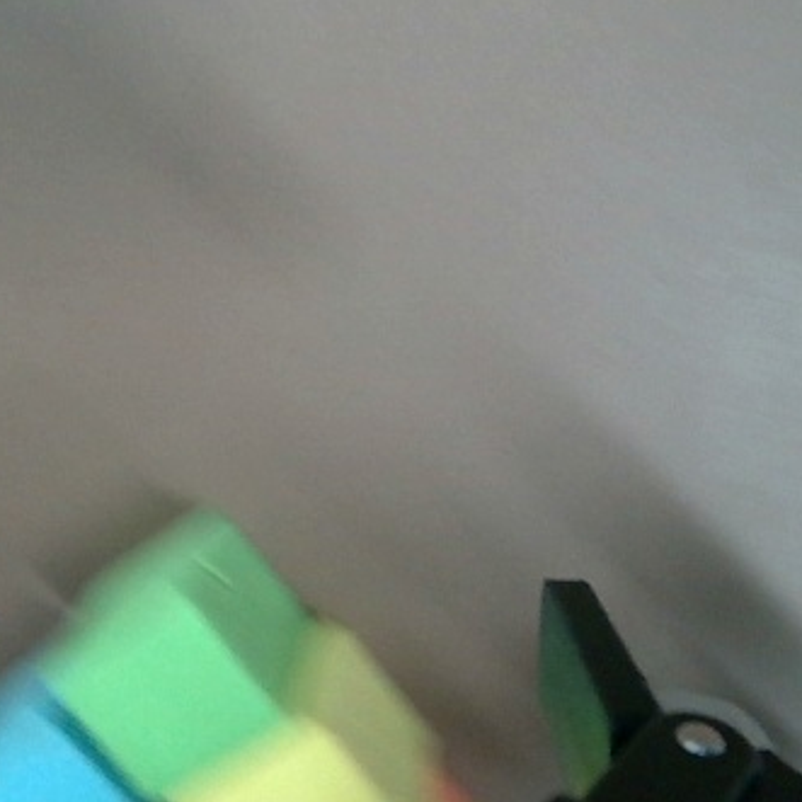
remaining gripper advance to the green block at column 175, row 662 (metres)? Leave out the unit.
0.137

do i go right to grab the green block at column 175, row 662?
Nope.

